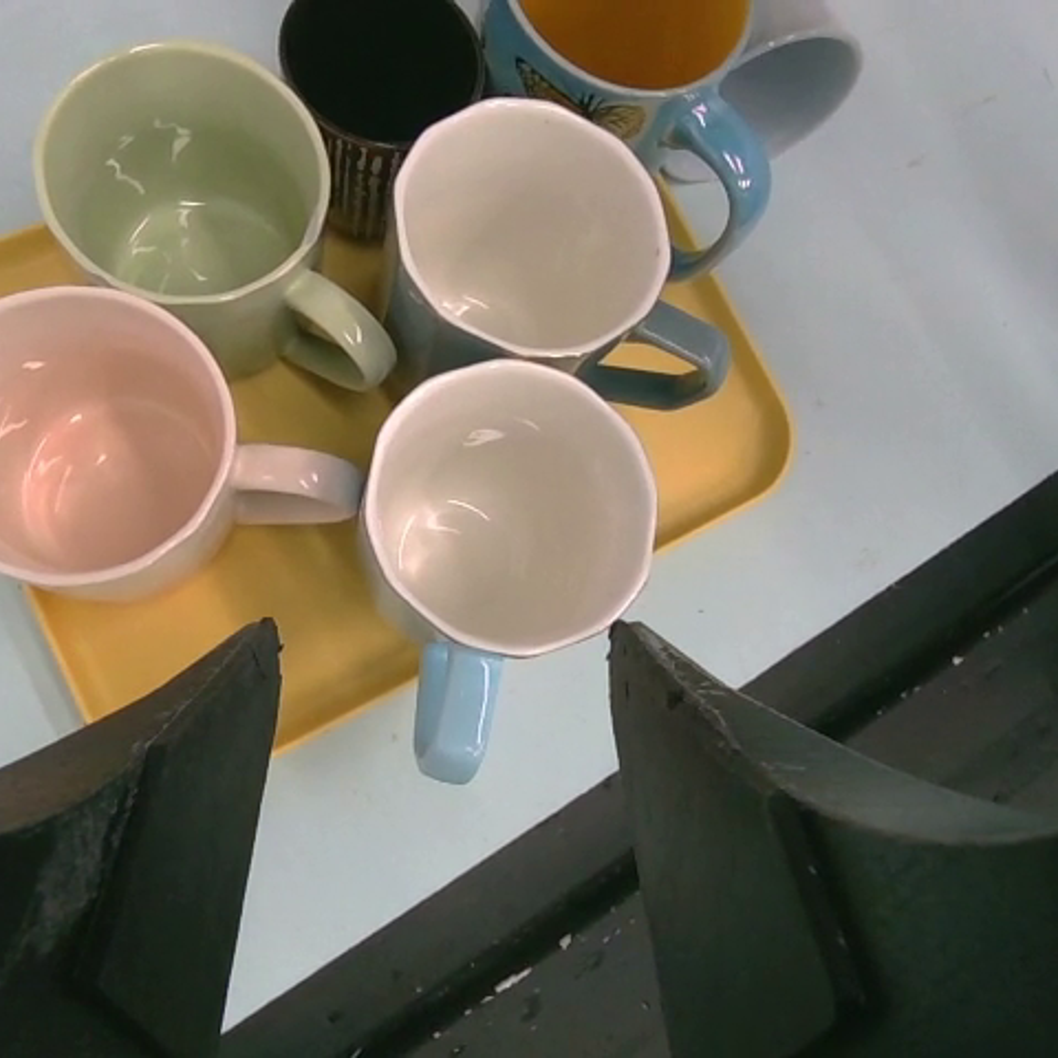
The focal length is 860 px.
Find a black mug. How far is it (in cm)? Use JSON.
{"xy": [380, 67], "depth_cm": 30.8}
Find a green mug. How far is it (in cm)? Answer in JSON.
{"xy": [184, 177], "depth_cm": 32.5}
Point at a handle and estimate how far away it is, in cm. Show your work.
Position in the image: (457, 693)
Edge pixels: (440, 779), (464, 646)
Span in the image = sqrt((464 - 440)^2 + (779 - 646)^2) = 135 px
Actual span: about 3.7 cm
Distance = focal length * actual span / span in the image = 860 * 3.7 / 135 = 23.6 cm
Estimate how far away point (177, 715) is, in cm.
10.1
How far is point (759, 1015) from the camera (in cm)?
7.9
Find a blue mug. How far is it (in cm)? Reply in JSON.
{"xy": [638, 67], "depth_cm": 31.9}
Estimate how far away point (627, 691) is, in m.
0.14
